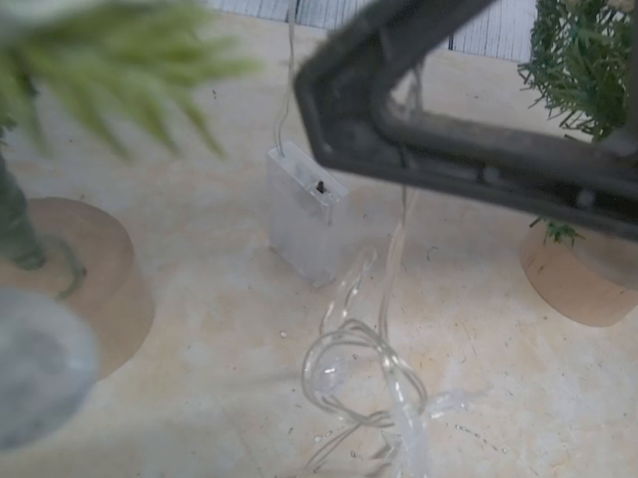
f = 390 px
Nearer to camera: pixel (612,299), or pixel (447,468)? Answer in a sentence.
The nearer one is pixel (447,468).
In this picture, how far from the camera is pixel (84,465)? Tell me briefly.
Around 0.193 metres.
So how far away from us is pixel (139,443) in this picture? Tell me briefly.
0.200 metres.
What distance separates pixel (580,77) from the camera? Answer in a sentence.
It's about 0.208 metres away.
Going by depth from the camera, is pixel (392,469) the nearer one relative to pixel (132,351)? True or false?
True.
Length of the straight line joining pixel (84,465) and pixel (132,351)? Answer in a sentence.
It's about 0.052 metres.
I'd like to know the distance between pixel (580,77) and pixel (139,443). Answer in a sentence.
That's roughly 0.293 metres.
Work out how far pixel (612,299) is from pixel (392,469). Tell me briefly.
Approximately 0.201 metres.
